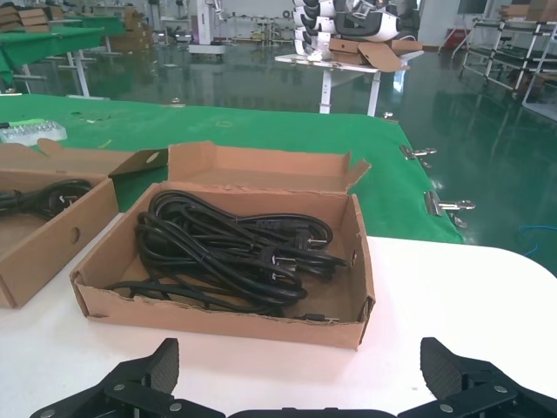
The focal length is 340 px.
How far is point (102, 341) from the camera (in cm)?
29.0
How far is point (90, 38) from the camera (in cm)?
303.7
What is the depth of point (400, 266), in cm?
38.0
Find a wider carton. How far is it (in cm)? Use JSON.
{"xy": [273, 193], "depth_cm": 42.5}
